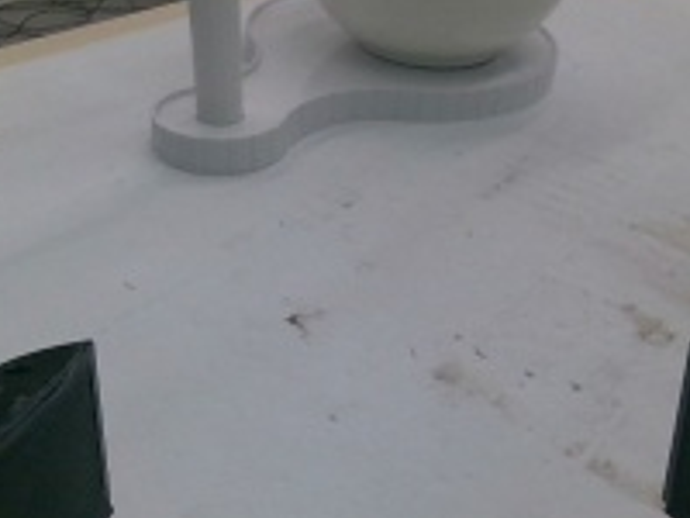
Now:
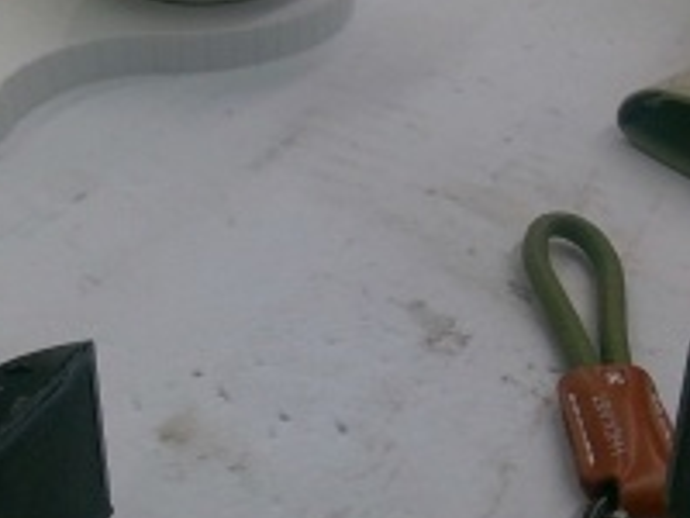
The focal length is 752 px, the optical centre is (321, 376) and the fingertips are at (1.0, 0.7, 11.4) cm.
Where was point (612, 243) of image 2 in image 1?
out of view
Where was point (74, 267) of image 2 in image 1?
[350, 254]
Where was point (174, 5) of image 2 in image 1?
[410, 68]
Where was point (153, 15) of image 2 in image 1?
[394, 75]
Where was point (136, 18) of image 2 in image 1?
[381, 77]
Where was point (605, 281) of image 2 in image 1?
out of view
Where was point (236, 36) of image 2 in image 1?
[462, 96]
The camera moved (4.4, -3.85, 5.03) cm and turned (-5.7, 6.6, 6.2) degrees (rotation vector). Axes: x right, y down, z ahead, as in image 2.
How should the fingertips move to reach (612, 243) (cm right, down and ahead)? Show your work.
Same point in image 1: out of view, so can't triangulate
Depth by eye ≈ 23.6 cm
Right of the camera = (x - centre x) × depth / focal length = (612 - 321) × 23.6 / 752 = 9.1 cm
Down from the camera = (y - centre y) × depth / focal length = (243 - 376) × 23.6 / 752 = -4.2 cm
From the fingertips = (right, down, depth) - fingertips = (9.1, -4.2, 23.6) - (1.0, 0.7, 11.4) = (8.1, -4.9, 12.2) cm
Is that point where the fingertips would close? no
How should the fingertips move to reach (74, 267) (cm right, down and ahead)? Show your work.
Same point in image 1: (350, 254)
Lens distortion: small
Without the rotation = (350, 254) rotated by (5.7, -6.6, -6.2) degrees = (245, 177)
Shift in x = 245 - 74 = 171 px
Pixels from centre = 245 - 321 = -76 px
Depth = (focal length × move right - pixels from centre × move ahead) / shift = (752 × 4.4 - (-76) × 5.03) / 171 = (3308.8 - (-382.28)) / 171 = 3691.08 / 171 = 21.6 cm
Right of the camera = (x - centre x) × depth / focal length = (74 - 321) × 21.6 / 752 = -7.1 cm
Down from the camera = (y - centre y) × depth / focal length = (267 - 376) × 21.6 / 752 = -3.1 cm
From the fingertips = (right, down, depth) - fingertips = (-7.1, -3.1, 21.6) - (1.0, 0.7, 11.4) = (-8.1, -3.8, 10.2) cm
Is that point where the fingertips would close? no
